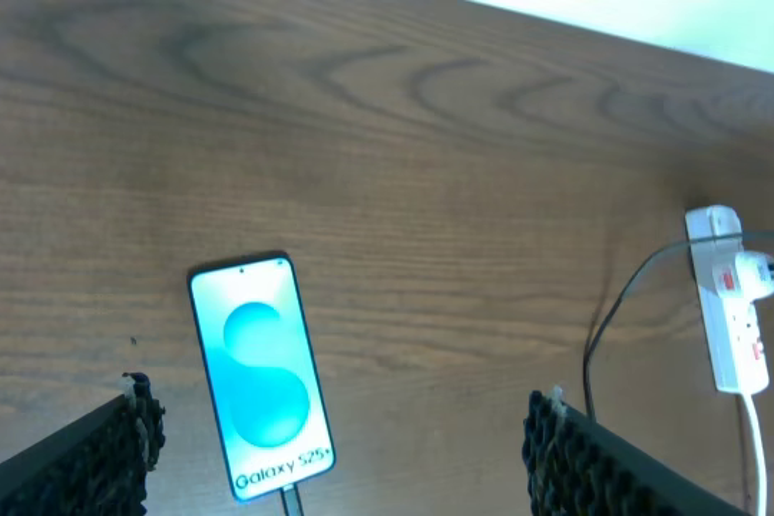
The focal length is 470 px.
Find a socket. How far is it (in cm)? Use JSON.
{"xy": [730, 313], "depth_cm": 49.8}
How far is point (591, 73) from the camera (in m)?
0.514
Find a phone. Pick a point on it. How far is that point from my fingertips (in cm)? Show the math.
Where the fingertips would meet: pixel (341, 423), depth ≈ 9.5 cm
Phone: pixel (251, 327), depth ≈ 32.5 cm
Ahead = object depth - fingertip depth = 32.5 - 9.5 = 23.0 cm
Right of the fingertips ≈ -6.5 cm
Down from the fingertips ≈ 1.4 cm
Distance = sqrt(ahead^2 + right^2 + down^2) = sqrt(23.0^2 + (-6.5)^2 + 1.4^2) = 23.9 cm
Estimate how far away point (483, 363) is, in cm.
40.3
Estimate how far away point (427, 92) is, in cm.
42.6
